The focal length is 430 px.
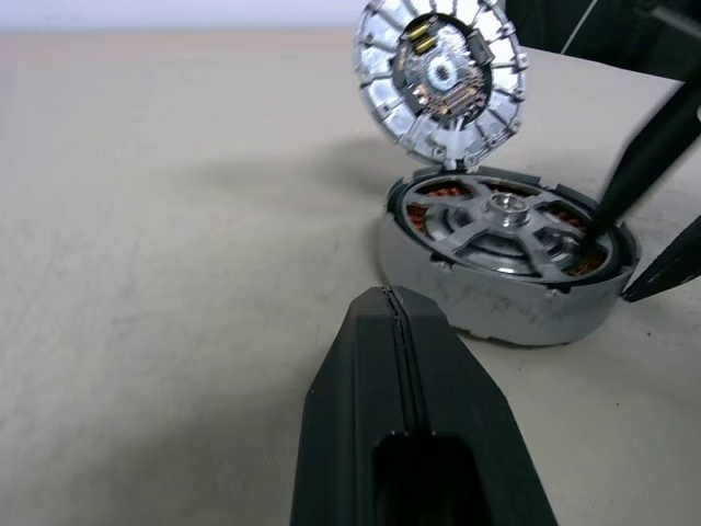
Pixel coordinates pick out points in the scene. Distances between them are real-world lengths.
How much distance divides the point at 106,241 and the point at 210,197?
0.175ft

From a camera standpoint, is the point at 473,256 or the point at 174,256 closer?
the point at 473,256

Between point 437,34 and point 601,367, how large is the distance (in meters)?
0.147

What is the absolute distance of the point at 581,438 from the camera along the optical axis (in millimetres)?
118

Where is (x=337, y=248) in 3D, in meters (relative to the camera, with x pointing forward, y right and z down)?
(0.185, -0.005, -0.007)

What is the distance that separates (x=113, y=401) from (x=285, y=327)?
54 millimetres

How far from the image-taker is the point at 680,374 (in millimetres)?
140

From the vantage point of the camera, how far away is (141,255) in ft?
0.557

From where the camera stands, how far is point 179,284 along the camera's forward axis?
157 mm

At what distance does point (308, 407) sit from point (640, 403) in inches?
4.48

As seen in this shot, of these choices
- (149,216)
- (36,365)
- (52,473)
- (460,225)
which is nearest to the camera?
(52,473)

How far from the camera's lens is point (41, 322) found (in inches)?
5.40

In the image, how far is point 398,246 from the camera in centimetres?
14.7

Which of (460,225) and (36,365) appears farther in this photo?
(460,225)

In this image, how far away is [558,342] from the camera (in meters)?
0.143

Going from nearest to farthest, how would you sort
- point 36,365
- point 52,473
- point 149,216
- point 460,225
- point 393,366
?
point 393,366, point 52,473, point 36,365, point 460,225, point 149,216

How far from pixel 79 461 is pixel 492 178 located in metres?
0.177

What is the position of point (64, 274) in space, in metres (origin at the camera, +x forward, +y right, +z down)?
(0.157, -0.105, 0.004)

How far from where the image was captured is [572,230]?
15.6 centimetres

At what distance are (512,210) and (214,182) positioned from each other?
0.148 meters

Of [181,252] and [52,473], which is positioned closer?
[52,473]

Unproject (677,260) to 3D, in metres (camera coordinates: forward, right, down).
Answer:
(0.136, 0.105, -0.001)

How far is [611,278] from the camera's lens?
135mm
